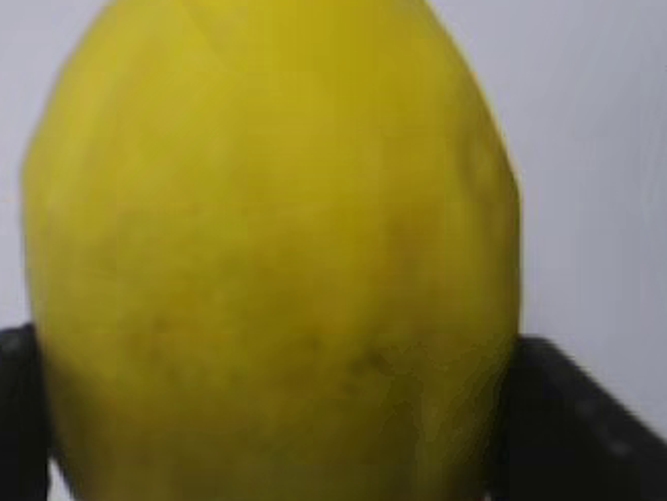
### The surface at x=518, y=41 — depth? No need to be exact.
0.35m or so.

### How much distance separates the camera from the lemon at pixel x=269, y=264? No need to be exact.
Looks like 0.09m.

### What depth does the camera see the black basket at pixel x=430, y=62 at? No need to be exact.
I can't find the black basket in this picture.

